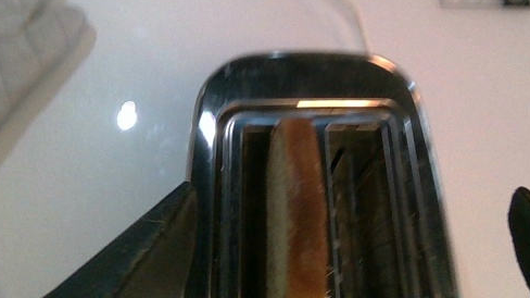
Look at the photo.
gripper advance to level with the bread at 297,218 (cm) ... 7.1
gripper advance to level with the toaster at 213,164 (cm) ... 12.9
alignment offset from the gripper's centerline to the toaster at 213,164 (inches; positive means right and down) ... [-2.7, 3.6]
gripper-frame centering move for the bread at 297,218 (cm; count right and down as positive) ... [-1.7, 7.7]
